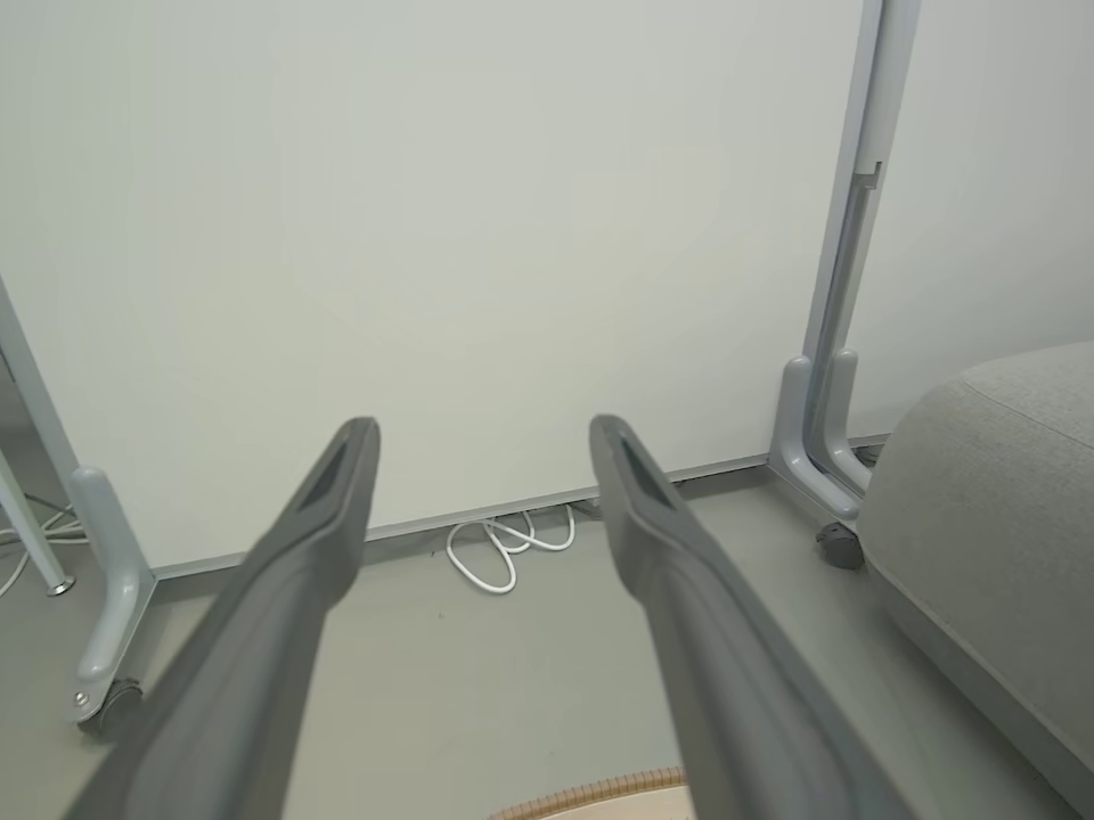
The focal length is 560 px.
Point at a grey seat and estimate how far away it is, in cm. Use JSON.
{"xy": [1044, 516], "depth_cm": 42.3}
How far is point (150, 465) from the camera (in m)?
0.665
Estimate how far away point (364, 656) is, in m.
0.679
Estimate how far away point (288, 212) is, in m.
0.579
